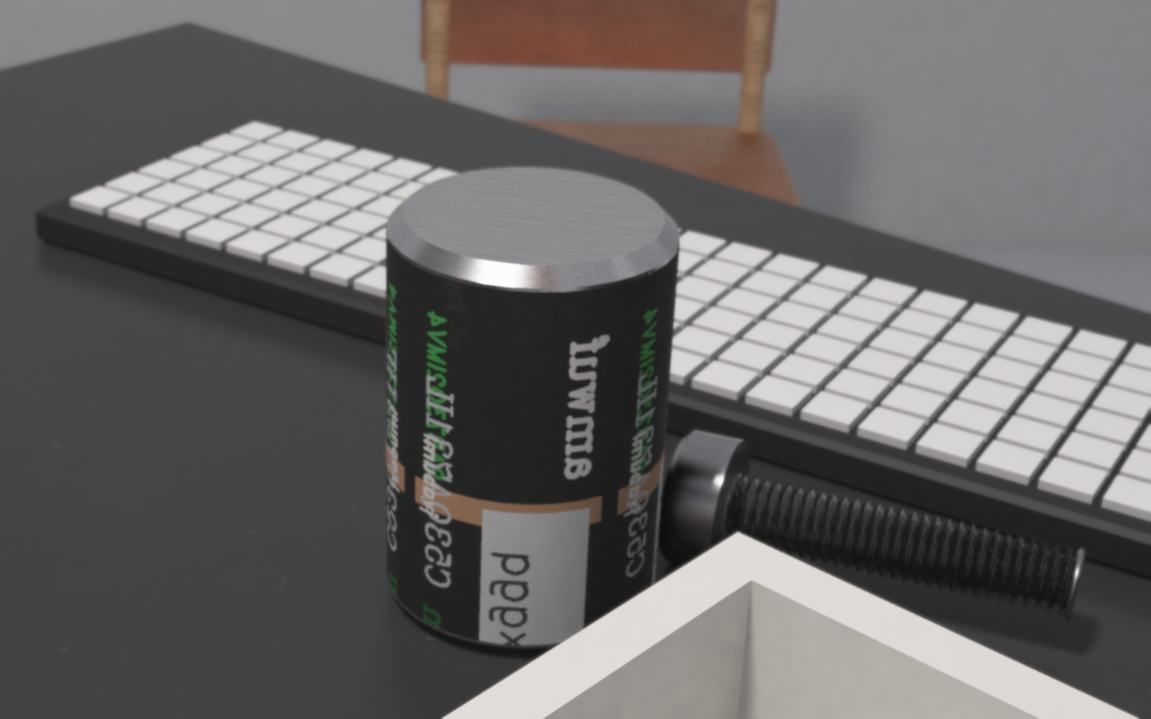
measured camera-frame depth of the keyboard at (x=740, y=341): 62 cm.
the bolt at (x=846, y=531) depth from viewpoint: 50 cm.
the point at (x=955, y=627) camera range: 50 cm.
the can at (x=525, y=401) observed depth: 44 cm.
